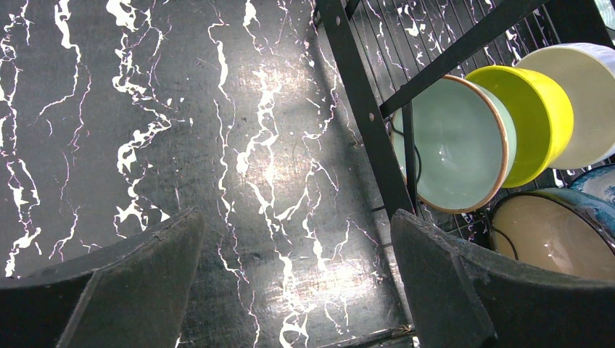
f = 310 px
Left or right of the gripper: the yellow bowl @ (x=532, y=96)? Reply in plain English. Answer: For alignment with the yellow bowl @ (x=532, y=96), the direction of travel is right.
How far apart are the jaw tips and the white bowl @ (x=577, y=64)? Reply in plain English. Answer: The white bowl @ (x=577, y=64) lies roughly 0.288 m from the fingertips.
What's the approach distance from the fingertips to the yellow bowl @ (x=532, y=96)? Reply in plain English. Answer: To be level with the yellow bowl @ (x=532, y=96), the gripper must still advance 0.123 m.
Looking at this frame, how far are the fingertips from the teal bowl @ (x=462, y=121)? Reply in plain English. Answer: The distance separating the teal bowl @ (x=462, y=121) from the fingertips is 0.185 m.
